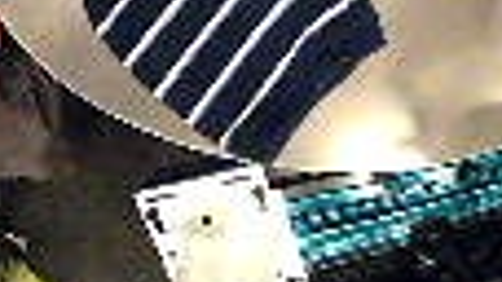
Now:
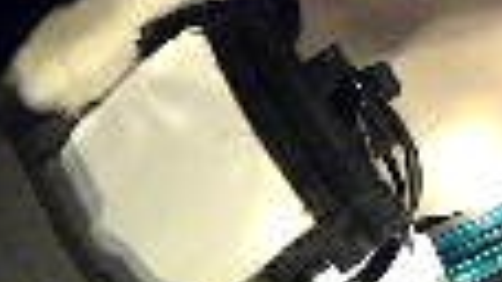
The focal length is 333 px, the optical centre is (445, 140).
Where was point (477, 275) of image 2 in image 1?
[329, 249]
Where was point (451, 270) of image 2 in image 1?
[301, 238]
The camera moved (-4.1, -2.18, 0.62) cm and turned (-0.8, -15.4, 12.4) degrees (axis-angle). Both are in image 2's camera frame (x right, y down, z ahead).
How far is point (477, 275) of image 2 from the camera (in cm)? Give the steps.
In image 1: (329, 249)
Lens distortion: too large to triangulate
Depth ≈ 37.1 cm
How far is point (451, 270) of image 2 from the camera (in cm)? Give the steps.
In image 1: (301, 238)
Lens distortion: too large to triangulate
Depth ≈ 35.7 cm
